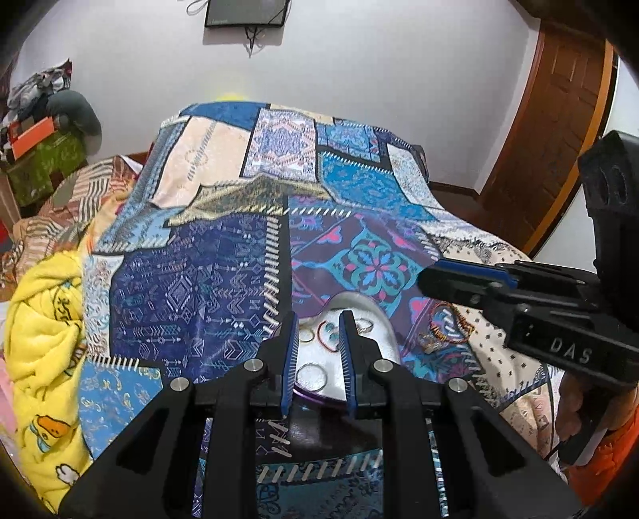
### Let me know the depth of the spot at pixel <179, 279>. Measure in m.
around 0.208 meters

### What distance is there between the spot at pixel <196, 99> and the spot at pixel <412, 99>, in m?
around 1.297 meters

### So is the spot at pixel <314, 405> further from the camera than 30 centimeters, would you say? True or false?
false

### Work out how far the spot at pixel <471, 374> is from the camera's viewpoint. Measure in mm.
around 199 millimeters

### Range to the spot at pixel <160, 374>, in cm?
around 17.0 centimeters

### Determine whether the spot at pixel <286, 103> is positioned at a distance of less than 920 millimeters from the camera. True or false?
false

